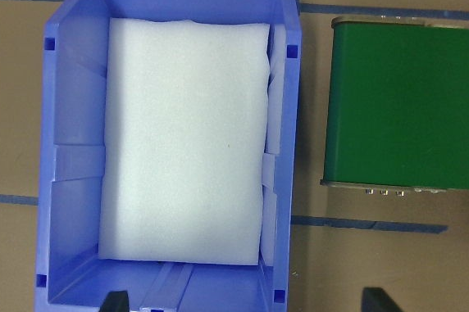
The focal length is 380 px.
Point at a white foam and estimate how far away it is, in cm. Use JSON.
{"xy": [186, 108], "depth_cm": 39.0}
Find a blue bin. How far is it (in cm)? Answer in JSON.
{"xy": [175, 294], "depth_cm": 32.8}
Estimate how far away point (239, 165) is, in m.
0.389
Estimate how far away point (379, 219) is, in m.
0.413
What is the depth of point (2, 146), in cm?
43.9
